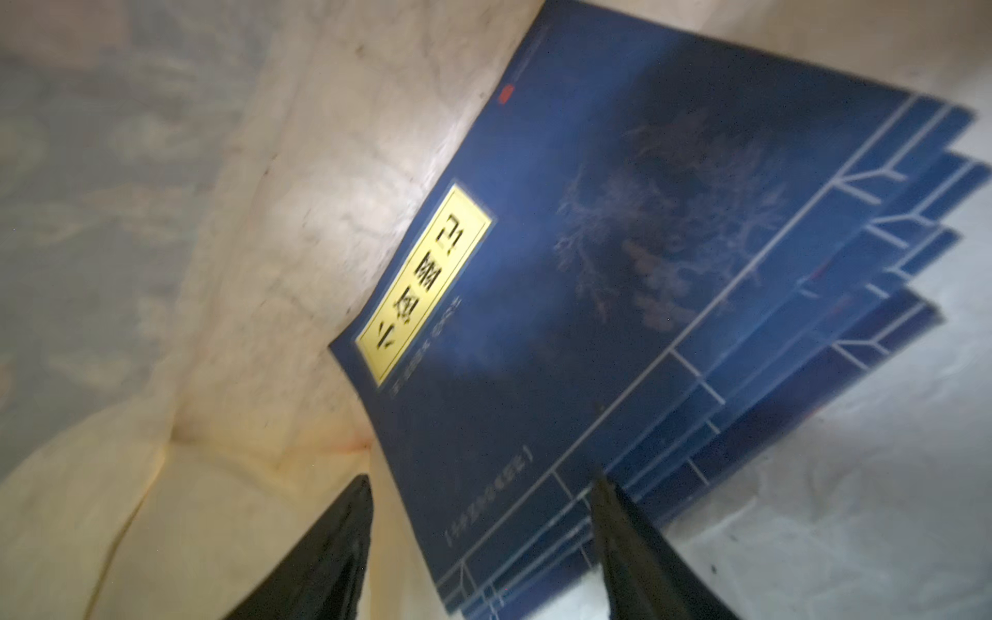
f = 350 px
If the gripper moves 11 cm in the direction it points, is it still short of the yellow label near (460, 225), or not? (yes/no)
no
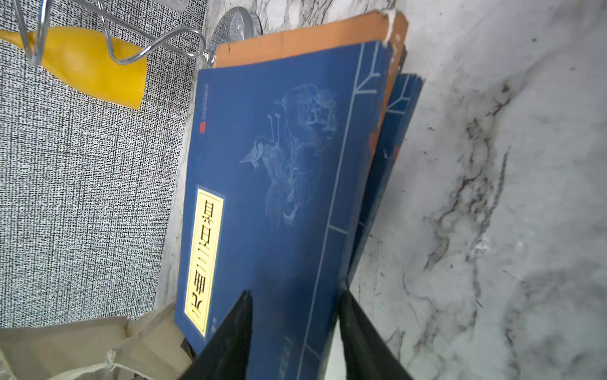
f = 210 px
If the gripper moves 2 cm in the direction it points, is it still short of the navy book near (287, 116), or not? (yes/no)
yes
